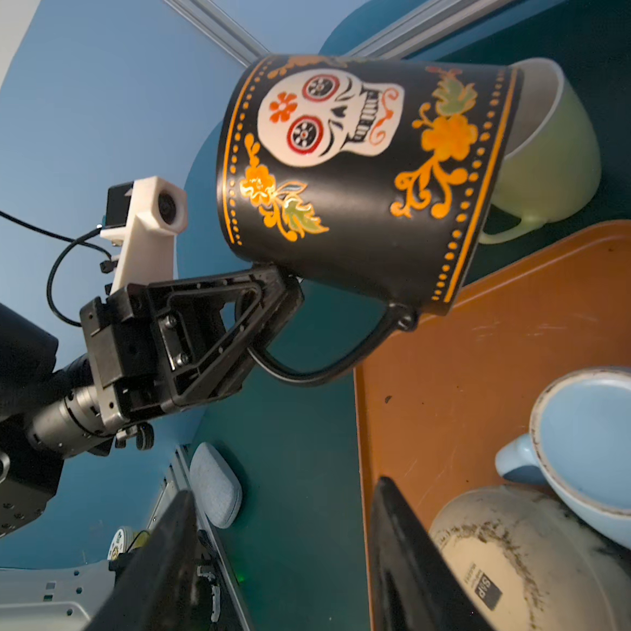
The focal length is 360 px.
Is my hand over to the left of the mug? True or false?
=> true
In terms of the image's left and right, which way does the mug go to reach the pale green cup?
=> right
To be at the mug, must the pale green cup go farther from the camera or closer to it?
=> closer
In the photo, which way is toward the mug for the gripper, vertically speaking?
=> up
